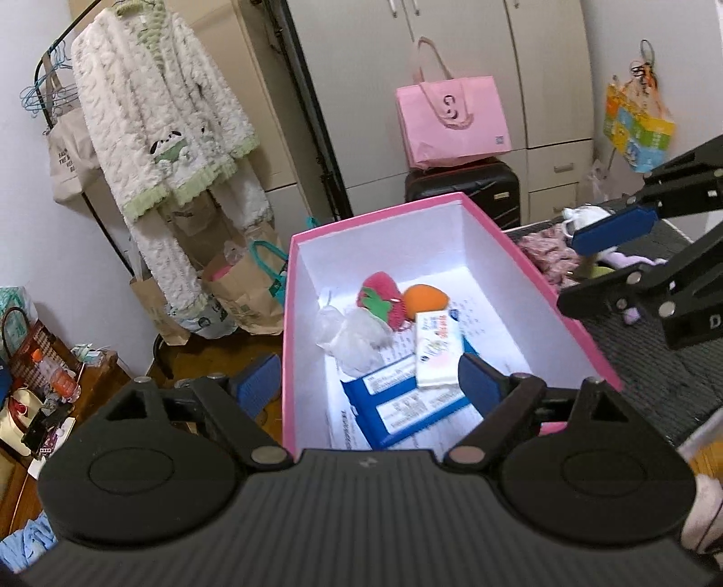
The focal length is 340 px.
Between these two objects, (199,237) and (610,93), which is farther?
(199,237)

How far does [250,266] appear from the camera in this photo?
1061 millimetres

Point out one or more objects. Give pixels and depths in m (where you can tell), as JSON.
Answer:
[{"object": "white mesh puff", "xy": [357, 339]}, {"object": "tissue pack", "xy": [438, 350], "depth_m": 0.292}, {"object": "red strawberry plush", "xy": [382, 296], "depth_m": 0.359}, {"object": "fleece robe", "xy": [163, 149], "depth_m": 0.698}, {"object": "pink box", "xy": [533, 271], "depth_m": 0.245}, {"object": "dark mat", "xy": [655, 370]}]

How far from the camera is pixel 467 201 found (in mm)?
357

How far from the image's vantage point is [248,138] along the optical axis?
3.209 ft

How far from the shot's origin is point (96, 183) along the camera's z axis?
974mm

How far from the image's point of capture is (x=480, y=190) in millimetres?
935

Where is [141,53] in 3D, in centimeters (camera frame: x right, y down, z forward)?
(-58.9, -59.3, 58.5)

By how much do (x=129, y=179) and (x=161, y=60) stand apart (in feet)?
1.281

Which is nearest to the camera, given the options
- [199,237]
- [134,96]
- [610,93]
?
[134,96]

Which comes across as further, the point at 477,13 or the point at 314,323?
the point at 477,13

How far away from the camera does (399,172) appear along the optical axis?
1116 millimetres

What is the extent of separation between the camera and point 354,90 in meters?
0.940

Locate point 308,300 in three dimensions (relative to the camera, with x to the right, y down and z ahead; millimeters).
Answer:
(-62, 24, 362)

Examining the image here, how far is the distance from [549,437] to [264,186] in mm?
1306

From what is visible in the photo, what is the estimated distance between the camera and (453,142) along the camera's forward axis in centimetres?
92.8

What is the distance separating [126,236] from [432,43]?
136.7 centimetres

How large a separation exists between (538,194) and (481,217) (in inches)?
42.79
